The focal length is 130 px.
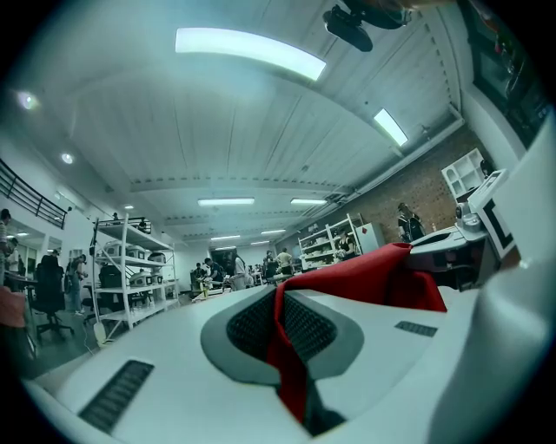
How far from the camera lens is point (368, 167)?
3093 millimetres

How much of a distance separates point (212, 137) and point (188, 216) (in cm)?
293.8

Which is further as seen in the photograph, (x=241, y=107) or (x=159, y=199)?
(x=159, y=199)

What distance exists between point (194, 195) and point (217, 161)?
1.22 m

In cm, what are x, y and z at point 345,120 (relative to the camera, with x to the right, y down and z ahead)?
(112.6, -161.3, 165.1)

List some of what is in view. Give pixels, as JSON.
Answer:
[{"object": "tablecloth", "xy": [290, 366]}]

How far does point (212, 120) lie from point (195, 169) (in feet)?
3.36

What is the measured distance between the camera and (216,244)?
16.696ft

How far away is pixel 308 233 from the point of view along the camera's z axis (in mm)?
5165

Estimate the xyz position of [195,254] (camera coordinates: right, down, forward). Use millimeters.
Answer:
(-3283, 1426, 4753)

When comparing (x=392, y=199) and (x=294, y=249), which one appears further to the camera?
(x=294, y=249)

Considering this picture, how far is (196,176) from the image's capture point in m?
2.24

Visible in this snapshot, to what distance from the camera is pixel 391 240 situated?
9.665 feet

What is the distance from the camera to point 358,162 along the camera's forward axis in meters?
2.83

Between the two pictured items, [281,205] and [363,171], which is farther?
[281,205]

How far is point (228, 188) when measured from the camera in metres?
2.53

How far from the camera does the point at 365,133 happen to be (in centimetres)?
194.0

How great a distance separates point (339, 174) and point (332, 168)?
0.45m
